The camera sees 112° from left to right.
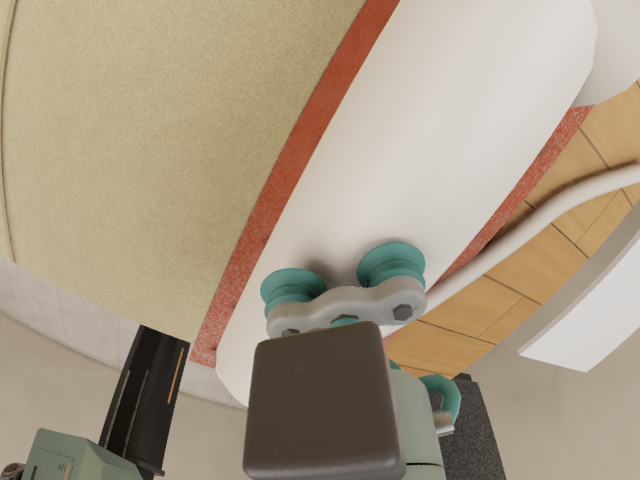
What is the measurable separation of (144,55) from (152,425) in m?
0.906

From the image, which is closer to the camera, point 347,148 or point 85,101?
point 347,148

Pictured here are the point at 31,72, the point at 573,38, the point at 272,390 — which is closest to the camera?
the point at 272,390

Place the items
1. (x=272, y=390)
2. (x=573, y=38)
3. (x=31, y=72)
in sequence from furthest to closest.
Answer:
(x=31, y=72), (x=573, y=38), (x=272, y=390)

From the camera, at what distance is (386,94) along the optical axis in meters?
0.125

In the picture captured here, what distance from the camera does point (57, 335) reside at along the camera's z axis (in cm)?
181.8

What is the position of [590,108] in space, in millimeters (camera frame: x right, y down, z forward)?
(340, -165, 289)

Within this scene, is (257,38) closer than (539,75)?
No

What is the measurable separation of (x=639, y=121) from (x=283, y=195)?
1.763 feet

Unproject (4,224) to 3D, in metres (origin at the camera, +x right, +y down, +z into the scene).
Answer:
(-0.524, -0.026, 0.363)

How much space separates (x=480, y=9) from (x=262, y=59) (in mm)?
231

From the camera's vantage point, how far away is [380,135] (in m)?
0.130

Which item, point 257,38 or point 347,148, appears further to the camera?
point 257,38

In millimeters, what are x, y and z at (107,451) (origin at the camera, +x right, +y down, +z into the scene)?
(-496, 494, 538)

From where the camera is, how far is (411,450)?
0.228 feet

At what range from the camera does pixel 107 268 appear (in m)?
0.427

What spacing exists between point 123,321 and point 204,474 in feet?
3.995

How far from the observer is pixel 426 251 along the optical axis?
0.480ft

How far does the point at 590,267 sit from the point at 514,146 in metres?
1.815

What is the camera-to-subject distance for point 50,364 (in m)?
1.712

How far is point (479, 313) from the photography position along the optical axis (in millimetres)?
523

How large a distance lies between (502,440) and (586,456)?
532 mm

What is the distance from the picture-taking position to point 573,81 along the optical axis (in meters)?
0.100
